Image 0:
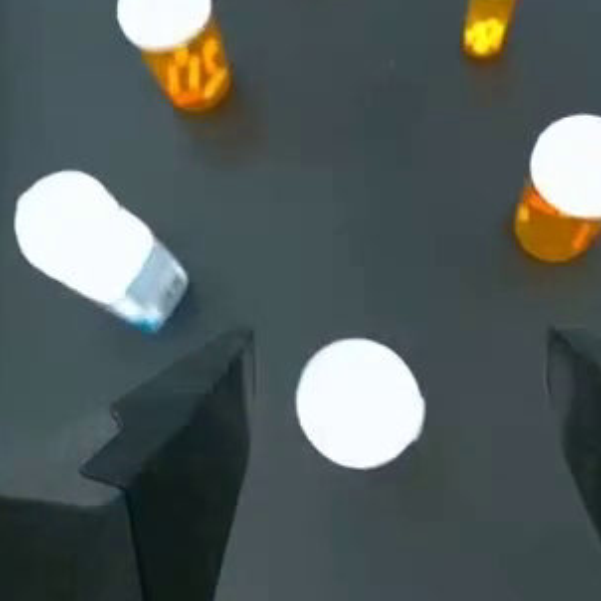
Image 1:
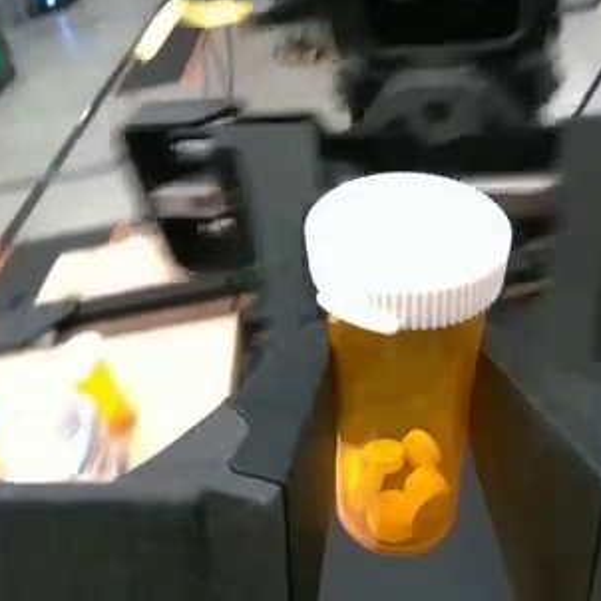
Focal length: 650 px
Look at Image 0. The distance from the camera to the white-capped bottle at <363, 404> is 23.8 cm.
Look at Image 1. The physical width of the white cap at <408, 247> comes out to 2.5 cm.
